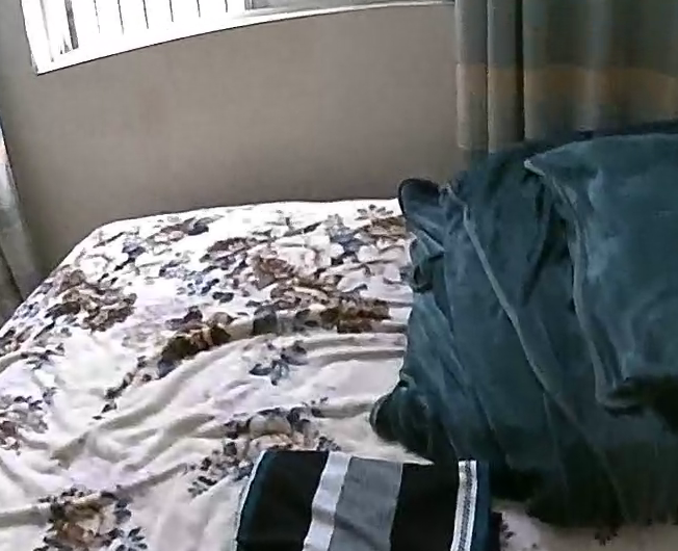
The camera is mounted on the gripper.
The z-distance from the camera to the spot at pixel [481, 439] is 0.81 m.
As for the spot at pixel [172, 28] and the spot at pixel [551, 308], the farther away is the spot at pixel [172, 28].
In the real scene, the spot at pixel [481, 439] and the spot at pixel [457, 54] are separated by 1.08 m, point to point.
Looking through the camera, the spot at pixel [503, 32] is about 1.47 m away.
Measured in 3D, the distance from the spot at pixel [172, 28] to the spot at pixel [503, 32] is 1.04 m.
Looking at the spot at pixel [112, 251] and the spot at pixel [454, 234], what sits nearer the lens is the spot at pixel [454, 234].
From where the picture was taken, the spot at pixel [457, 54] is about 1.55 m away.
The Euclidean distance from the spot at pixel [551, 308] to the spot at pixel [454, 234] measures 0.35 m.
